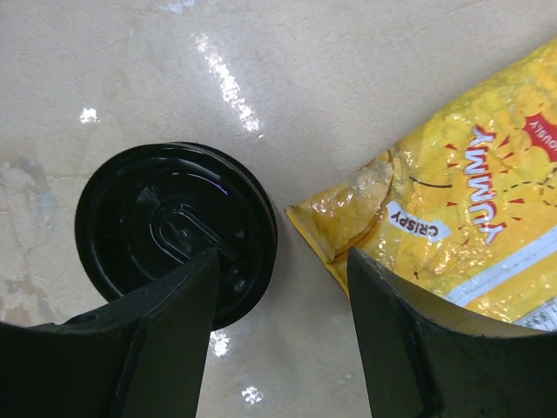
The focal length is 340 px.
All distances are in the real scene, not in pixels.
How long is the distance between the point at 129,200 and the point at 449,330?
14.4 centimetres

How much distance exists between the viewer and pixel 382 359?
0.311ft

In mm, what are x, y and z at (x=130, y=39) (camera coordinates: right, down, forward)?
(-84, -94, 182)

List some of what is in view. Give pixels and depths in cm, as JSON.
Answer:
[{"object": "loose lid", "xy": [174, 231], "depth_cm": 16.3}]

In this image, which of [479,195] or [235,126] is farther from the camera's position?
[235,126]

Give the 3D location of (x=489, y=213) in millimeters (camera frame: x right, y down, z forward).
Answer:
(93, 0, 155)

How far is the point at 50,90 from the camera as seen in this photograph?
7.28 inches

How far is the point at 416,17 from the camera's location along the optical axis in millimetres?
178

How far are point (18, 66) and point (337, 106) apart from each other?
0.573 ft

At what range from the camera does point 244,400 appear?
0.19 m

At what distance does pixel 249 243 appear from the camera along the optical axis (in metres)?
0.16

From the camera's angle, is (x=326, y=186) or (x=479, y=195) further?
(x=326, y=186)

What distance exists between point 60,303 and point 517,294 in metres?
0.24

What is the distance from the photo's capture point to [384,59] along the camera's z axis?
17.9 centimetres

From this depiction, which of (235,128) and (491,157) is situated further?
(235,128)

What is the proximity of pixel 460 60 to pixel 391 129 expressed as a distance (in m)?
0.05

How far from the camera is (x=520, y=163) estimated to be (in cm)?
15.3

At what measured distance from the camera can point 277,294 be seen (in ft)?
0.61
